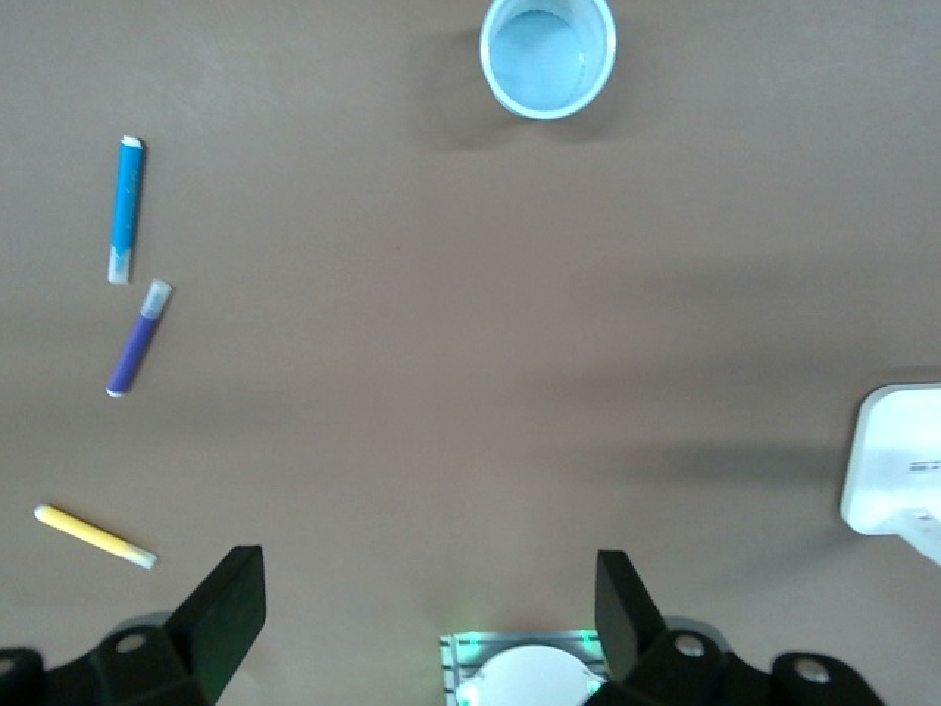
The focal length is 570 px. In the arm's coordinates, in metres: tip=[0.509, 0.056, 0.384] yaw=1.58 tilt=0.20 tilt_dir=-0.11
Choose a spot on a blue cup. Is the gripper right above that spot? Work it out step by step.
Blue cup: at (549, 58)
Spot straight below the gripper: (468, 290)
Offset right in the image ≈ 0.069 m
Offset up in the image ≈ 0.196 m
Image right, in the arm's axes = (cos(yaw), sin(yaw)) = (cos(1.58), sin(1.58)) = (-0.009, 1.000)
Image up, in the arm's axes = (-sin(yaw), cos(yaw)) = (-1.000, -0.009)
Move = offset right × image right + offset up × image up = 0.069 × (-0.009, 1.000) + 0.196 × (-1.000, -0.009) = (-0.197, 0.067) m
Target = tip + move = (0.509, 0.056) + (-0.197, 0.067) = (0.312, 0.123) m
Distance to move = √((-0.197)² + 0.067²) = 0.208 m
Lined up (within 0.02 m)? 0.208 ≥ 0.02, so no
